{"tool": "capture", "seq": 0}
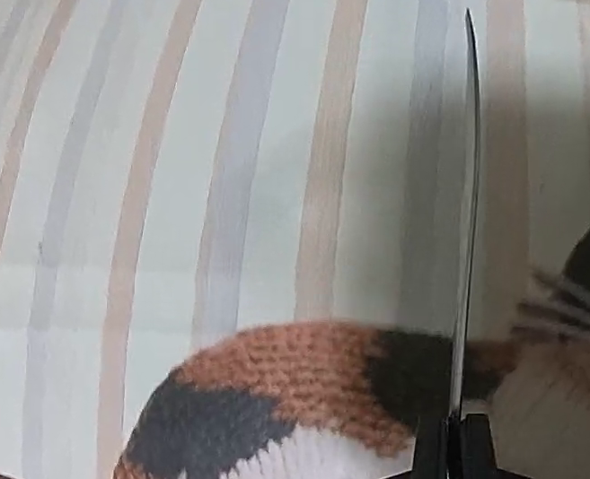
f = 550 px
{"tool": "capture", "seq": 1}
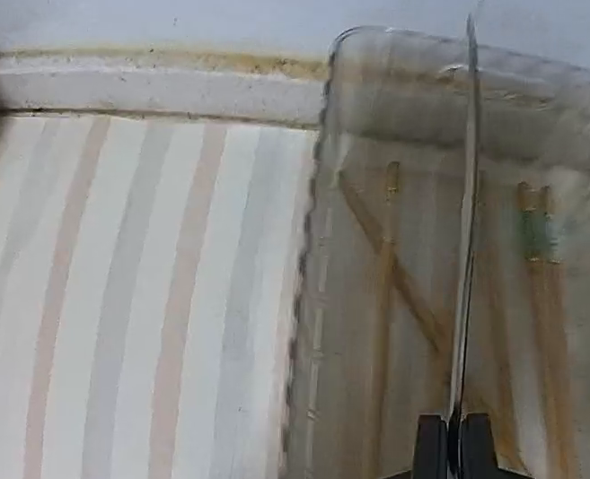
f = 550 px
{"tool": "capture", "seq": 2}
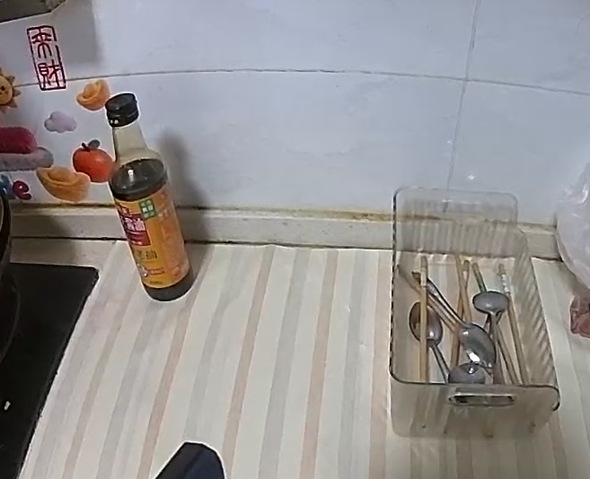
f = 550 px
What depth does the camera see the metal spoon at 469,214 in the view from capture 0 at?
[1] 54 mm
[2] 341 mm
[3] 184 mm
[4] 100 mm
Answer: 3
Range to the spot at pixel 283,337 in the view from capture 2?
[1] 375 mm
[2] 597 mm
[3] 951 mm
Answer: 2
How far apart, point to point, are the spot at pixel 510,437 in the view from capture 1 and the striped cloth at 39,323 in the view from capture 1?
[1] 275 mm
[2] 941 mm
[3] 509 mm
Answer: 1
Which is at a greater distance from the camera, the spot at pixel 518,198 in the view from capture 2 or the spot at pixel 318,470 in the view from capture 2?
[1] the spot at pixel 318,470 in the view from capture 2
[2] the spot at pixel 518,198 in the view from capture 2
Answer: 2
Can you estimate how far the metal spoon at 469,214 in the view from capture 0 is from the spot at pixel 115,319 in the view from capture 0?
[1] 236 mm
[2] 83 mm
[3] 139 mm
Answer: 3
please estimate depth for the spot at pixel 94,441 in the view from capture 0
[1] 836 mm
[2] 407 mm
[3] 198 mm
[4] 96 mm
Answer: 3
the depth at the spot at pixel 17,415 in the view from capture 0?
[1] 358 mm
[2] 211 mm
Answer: 2
